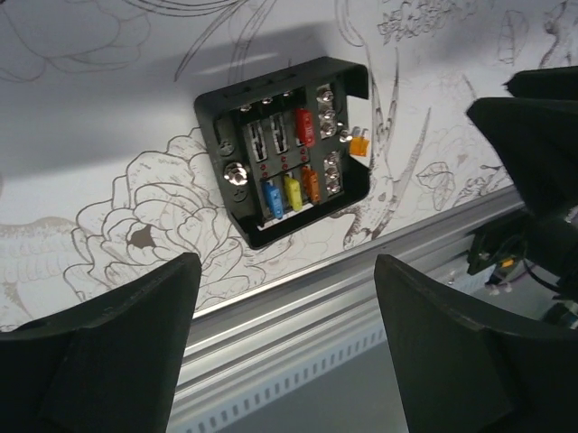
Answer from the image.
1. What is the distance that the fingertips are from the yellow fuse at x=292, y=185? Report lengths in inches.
2.4
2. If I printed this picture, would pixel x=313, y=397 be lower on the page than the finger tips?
yes
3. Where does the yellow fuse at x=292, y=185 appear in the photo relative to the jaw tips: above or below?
above
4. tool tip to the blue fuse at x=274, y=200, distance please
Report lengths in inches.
2.1
